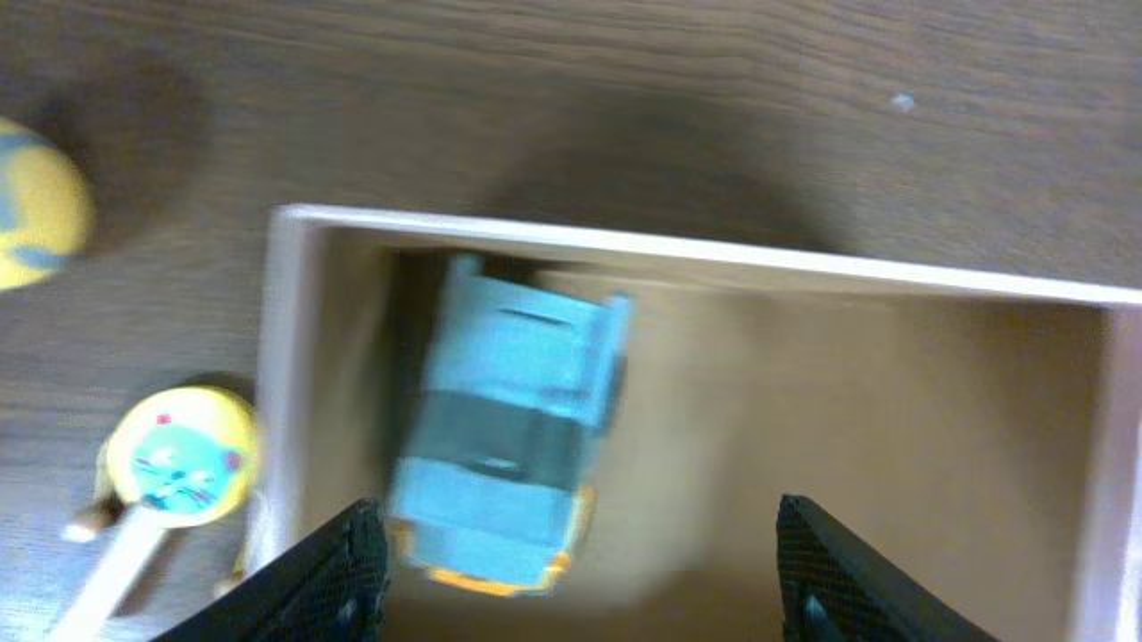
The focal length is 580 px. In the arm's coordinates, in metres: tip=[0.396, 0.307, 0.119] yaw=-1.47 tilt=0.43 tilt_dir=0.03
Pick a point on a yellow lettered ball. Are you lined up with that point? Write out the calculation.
Yellow lettered ball: pixel (45, 198)
Where the gripper would land: (559, 451)
Gap right in the picture ≈ -0.164 m
Gap up in the picture ≈ 0.073 m
Picture right, in the arm's axes = (cos(yaw), sin(yaw)) = (cos(-1.47), sin(-1.47)) = (0.101, -0.995)
Picture up, in the arm's axes = (-sin(yaw), cos(yaw)) = (0.995, 0.101)
Move = gap right × picture right + gap up × picture up = -0.164 × (0.101, -0.995) + 0.073 × (0.995, 0.101) = (0.056, 0.171) m
Target = tip + move = (0.396, 0.307) + (0.056, 0.171) = (0.452, 0.478) m
Distance to move = √(0.056² + 0.171²) = 0.180 m
Lined up (within 0.02 m)? 0.180 ≥ 0.02, so no
